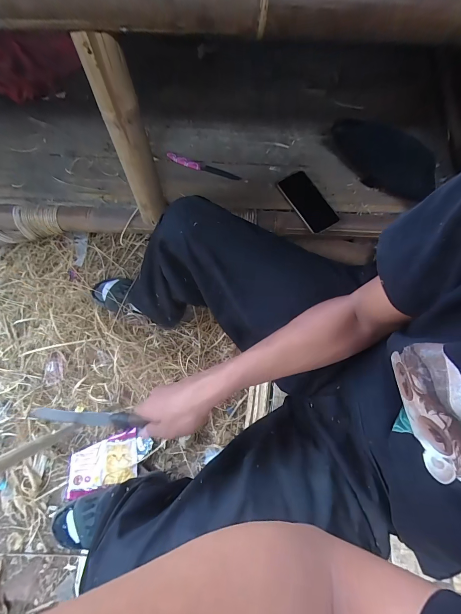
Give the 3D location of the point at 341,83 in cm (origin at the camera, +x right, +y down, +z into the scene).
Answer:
(28.3, -57.3, 74.2)

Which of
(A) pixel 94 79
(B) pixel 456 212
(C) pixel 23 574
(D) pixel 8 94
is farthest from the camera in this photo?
(D) pixel 8 94

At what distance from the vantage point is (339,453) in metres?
0.366

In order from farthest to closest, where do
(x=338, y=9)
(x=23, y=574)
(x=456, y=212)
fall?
(x=23, y=574)
(x=338, y=9)
(x=456, y=212)

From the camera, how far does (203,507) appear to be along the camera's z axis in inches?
13.25

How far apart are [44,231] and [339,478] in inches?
30.98

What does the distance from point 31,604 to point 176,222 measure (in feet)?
3.021

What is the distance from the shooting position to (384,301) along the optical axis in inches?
11.69

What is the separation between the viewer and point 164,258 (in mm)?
478

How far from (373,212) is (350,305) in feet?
1.481

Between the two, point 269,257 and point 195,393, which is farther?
point 269,257

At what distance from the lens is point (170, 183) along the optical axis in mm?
683

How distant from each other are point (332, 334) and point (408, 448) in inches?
5.34

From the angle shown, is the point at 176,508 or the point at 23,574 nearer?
the point at 176,508

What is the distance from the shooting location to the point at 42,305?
0.832 m

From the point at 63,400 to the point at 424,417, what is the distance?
0.842 metres

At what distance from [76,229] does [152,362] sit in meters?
0.390

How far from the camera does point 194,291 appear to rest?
529 millimetres

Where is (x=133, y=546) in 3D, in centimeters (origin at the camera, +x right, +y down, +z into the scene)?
(-10.1, 25.2, 30.4)

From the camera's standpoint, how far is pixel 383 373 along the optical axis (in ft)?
1.140

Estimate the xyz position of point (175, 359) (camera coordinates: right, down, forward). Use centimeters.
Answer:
(-15.6, 14.7, 81.4)

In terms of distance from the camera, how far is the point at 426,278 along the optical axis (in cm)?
25.1

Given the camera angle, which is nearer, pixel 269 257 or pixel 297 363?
pixel 297 363
